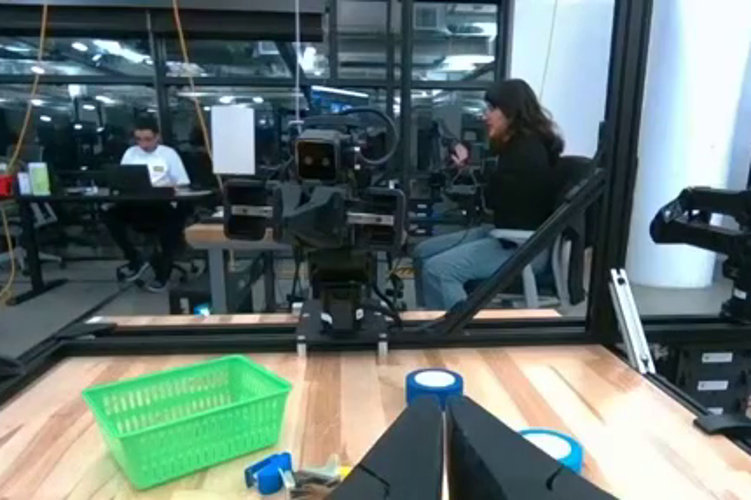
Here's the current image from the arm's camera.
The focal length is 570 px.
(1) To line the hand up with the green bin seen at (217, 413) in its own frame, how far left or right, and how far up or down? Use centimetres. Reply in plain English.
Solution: Move the gripper 15.4 centimetres to the left and 17.2 centimetres down.
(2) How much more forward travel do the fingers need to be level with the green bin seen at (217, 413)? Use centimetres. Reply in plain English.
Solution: Roughly 30.9 centimetres ahead of the tips.
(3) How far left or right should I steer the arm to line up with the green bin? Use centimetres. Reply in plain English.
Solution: Should be 15.4 centimetres to the left.
